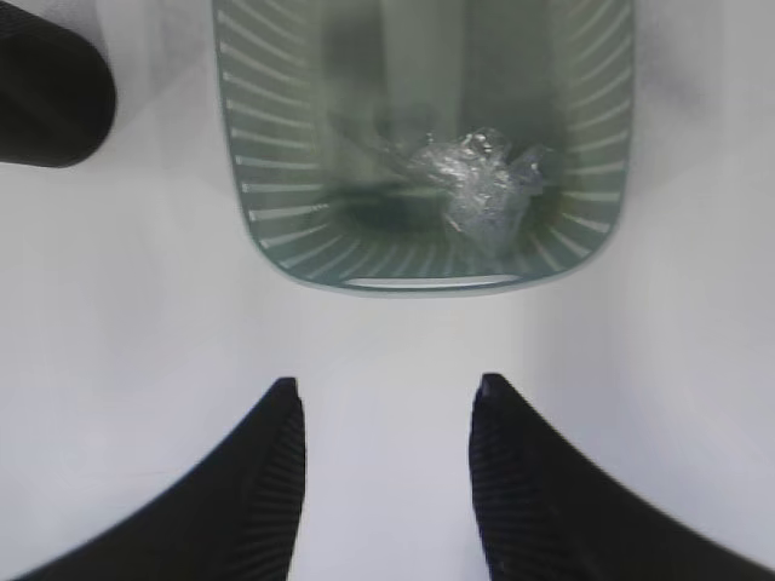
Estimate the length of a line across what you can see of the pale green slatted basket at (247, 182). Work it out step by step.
Physical size ≈ 15.3 cm
Edge pixels: (228, 147), (630, 147)
Apparent size = 630 − 228 = 402 px
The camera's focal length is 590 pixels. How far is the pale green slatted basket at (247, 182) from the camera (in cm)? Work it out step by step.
Distance from the camera = focal length × physical size ÷ apparent size = 590 × 15.3 ÷ 402 = 22.5 cm
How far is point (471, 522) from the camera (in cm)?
32.5
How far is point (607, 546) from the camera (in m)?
0.066
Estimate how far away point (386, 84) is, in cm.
31.3
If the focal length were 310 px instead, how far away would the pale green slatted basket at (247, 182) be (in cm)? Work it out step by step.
Distance from the camera = focal length × physical size ÷ apparent size = 310 × 15.3 ÷ 402 = 11.8 cm
